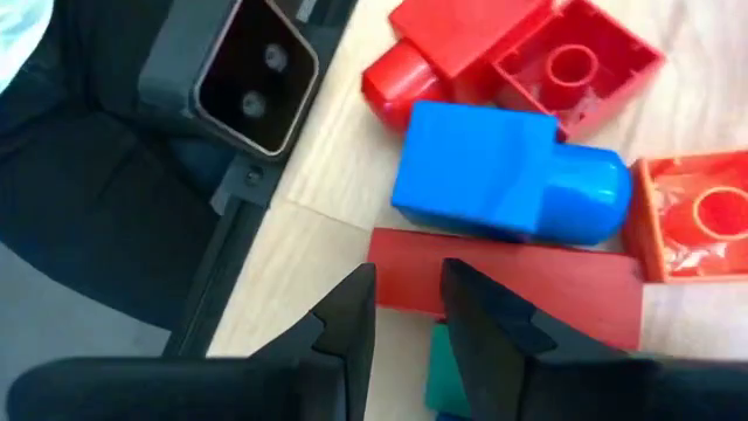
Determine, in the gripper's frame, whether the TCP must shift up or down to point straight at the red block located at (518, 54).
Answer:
up
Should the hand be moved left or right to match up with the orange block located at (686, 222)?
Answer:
right
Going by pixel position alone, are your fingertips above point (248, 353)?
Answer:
yes
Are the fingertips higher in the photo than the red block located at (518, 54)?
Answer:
no
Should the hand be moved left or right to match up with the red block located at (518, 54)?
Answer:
right
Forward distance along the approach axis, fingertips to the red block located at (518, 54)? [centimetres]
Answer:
2.2
